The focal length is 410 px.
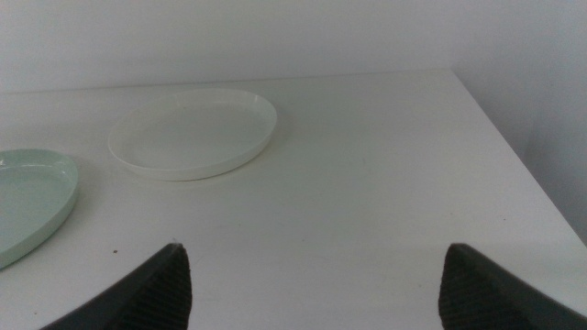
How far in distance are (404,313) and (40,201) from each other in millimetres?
342

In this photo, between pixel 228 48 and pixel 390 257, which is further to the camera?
pixel 228 48

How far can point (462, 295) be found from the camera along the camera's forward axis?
0.105 m

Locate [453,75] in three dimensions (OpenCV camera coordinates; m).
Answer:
(0.236, -0.130, 0.592)

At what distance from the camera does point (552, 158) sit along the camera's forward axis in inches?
22.95

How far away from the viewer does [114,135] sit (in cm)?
46.5

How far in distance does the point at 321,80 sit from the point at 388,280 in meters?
0.374

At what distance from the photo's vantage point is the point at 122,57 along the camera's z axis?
1.975ft

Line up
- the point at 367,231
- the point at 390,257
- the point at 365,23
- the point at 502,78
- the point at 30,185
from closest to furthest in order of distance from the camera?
the point at 390,257 < the point at 367,231 < the point at 30,185 < the point at 365,23 < the point at 502,78

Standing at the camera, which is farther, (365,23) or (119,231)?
(365,23)

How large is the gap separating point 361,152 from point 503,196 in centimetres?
13.9

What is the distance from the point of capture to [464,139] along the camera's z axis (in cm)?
44.7

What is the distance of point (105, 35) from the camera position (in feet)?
1.918

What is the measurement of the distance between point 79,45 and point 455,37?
531 millimetres

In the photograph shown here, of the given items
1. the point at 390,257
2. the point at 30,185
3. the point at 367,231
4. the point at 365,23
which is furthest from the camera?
the point at 365,23

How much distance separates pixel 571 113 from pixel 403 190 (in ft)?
1.029

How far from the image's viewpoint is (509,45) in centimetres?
58.7

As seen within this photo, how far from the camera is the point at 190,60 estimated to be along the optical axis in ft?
1.981

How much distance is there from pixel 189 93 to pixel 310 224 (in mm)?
283

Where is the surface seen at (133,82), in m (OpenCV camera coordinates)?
(-0.231, -0.126, 0.624)

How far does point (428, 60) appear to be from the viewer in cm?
59.9

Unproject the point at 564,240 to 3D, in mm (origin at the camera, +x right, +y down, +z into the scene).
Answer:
(212, 56, 318)

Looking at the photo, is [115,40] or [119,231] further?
[115,40]
